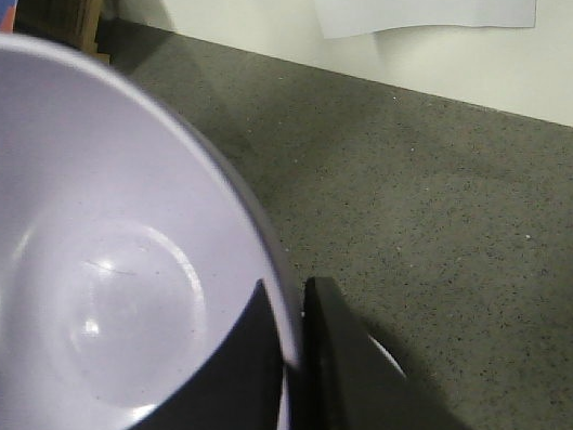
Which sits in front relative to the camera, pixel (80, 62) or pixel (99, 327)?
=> pixel (80, 62)
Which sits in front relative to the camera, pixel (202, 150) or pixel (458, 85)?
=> pixel (202, 150)
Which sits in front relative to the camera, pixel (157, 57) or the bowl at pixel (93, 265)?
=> bowl at pixel (93, 265)
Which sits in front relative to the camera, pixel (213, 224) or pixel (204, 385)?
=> pixel (204, 385)
